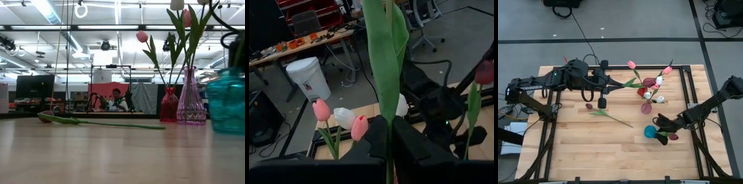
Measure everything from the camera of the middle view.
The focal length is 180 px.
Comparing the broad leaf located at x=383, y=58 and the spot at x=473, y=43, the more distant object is the spot at x=473, y=43.
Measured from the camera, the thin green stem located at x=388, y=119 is 10 cm away.
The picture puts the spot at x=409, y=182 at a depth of 7 cm.
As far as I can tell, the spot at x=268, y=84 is 392 cm from the camera.
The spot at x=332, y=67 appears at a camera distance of 362 cm.
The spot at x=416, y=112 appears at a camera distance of 70 cm.
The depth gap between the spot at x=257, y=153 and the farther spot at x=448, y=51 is 68 cm.
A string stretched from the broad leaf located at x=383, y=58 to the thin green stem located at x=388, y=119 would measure 4 cm.
